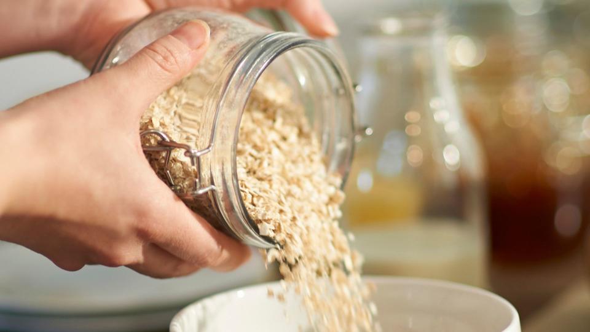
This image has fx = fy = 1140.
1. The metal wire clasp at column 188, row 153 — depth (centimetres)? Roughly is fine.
48 cm
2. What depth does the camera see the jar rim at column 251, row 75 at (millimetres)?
496 mm
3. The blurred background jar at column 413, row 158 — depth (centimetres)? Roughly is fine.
71 cm
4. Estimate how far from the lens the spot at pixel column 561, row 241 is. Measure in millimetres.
826 mm
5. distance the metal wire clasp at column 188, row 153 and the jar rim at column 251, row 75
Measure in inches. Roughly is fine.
2 in
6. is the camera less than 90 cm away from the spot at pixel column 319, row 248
yes
